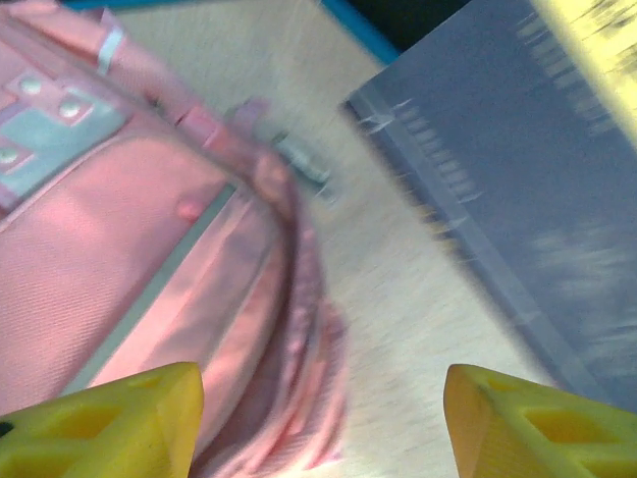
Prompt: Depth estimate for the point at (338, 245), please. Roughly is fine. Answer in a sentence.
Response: The distance from the camera to the point at (338, 245) is 16 inches.

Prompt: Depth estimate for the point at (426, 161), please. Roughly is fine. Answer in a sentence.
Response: The distance from the camera to the point at (426, 161) is 6 inches.

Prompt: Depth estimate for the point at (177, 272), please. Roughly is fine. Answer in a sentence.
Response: The distance from the camera to the point at (177, 272) is 10 inches.

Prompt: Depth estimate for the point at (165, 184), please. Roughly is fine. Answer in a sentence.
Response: The distance from the camera to the point at (165, 184) is 12 inches.

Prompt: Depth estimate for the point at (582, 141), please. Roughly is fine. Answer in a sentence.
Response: The distance from the camera to the point at (582, 141) is 6 inches.

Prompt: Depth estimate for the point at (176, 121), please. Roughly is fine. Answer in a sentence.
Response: The distance from the camera to the point at (176, 121) is 14 inches.

